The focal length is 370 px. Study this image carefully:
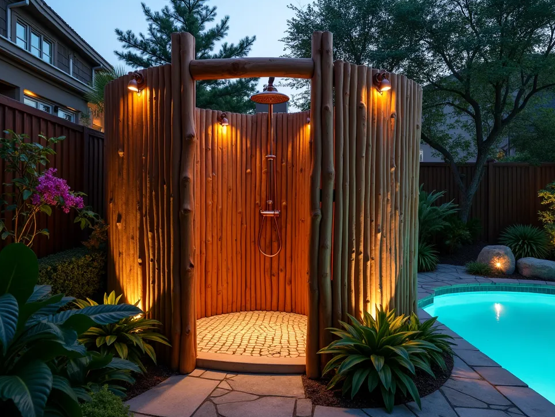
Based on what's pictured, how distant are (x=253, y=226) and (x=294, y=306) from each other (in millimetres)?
1025

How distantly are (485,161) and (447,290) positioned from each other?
3927 mm

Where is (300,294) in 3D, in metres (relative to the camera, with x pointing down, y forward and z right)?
(0.96, 4.18, 0.26)

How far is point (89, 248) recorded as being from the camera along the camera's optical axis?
3395 mm

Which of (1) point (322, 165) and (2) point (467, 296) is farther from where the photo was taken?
(2) point (467, 296)

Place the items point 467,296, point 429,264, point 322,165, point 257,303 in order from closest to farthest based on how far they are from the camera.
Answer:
1. point 322,165
2. point 257,303
3. point 467,296
4. point 429,264

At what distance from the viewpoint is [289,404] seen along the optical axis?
2.37 meters

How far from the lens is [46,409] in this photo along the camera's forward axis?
149 centimetres

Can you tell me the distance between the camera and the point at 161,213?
9.55ft

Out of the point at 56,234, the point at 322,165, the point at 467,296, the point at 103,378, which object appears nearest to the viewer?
the point at 103,378

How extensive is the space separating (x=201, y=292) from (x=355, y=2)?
344 inches

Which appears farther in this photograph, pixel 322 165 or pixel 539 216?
pixel 539 216

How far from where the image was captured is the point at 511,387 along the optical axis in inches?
101

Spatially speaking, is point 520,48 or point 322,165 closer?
point 322,165

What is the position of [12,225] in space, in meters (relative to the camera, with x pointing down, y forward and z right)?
(0.13, 2.98, -2.13)

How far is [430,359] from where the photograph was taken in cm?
281

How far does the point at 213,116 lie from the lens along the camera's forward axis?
399 centimetres

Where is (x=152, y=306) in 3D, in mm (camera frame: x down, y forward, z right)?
(782, 2976, -1002)

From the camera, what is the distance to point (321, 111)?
2.77 m

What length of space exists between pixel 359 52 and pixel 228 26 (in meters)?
3.57

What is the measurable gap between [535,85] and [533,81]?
0.37 metres

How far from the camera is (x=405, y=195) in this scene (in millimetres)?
3143

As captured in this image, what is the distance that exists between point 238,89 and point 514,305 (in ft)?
25.2
